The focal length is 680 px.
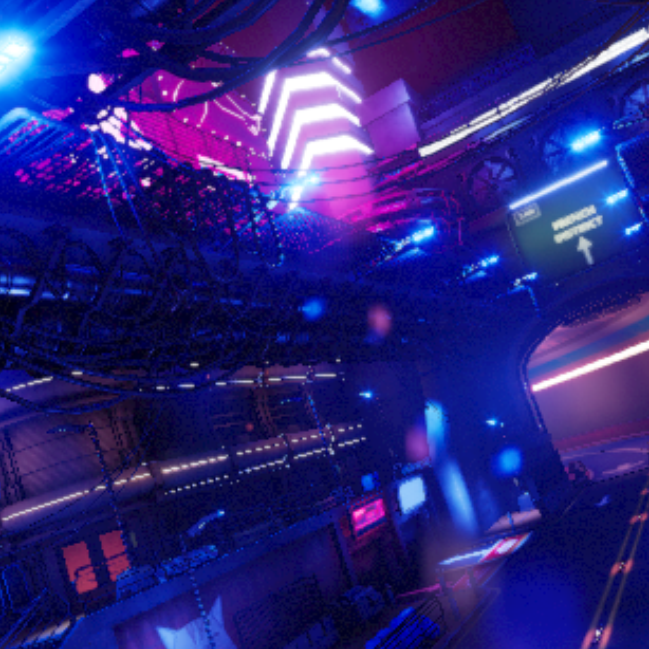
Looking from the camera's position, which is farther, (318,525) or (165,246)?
(318,525)

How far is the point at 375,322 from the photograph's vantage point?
1049 inches

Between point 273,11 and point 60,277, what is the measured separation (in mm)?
42938

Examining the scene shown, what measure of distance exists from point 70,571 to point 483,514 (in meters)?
22.7

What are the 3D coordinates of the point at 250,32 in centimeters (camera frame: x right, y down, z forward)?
(-501, -2095, 5182)

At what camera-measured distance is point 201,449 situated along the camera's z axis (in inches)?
1311

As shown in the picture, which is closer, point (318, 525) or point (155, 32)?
point (155, 32)

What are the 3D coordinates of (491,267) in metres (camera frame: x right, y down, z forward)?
(11.08, -3.61, 43.66)

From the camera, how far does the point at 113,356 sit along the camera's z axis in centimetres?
1552

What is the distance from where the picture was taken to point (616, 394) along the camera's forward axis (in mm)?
68391

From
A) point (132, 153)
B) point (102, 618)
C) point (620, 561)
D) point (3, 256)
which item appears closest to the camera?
point (132, 153)

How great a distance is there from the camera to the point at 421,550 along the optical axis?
36.3 m

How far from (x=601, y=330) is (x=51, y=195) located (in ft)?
196

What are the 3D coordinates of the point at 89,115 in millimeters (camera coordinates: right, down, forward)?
(-4351, -3901, 13771)

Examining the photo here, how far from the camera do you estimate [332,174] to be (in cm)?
4870

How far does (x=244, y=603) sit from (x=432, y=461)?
17972mm

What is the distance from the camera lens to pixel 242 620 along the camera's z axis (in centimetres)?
2263

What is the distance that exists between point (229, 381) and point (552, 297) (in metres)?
20.6

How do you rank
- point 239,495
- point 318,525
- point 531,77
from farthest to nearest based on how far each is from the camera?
1. point 531,77
2. point 239,495
3. point 318,525

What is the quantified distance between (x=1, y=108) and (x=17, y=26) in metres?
1.53

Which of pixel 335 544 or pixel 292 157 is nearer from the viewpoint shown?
pixel 335 544

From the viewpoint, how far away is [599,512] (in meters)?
32.8

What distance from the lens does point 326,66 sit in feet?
167
